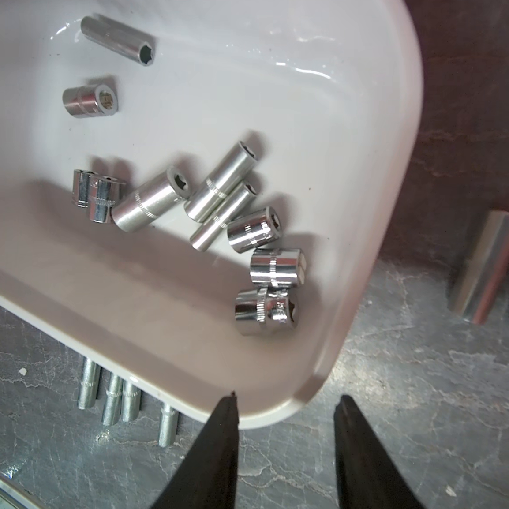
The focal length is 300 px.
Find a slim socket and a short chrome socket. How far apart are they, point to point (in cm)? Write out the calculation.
Slim socket: at (241, 197), depth ≈ 16.4 cm
Short chrome socket: at (265, 307), depth ≈ 16.0 cm
Difference in the image plane ≈ 5.7 cm
Depth difference = 16.4 - 16.0 = 0.4 cm
Total distance = sqrt(difference in the image plane^2 + depth difference^2) = sqrt(5.7^2 + 0.4^2) = 5.7 cm
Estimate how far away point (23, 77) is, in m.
0.19
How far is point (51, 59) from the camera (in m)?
0.19
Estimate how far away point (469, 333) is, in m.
0.15
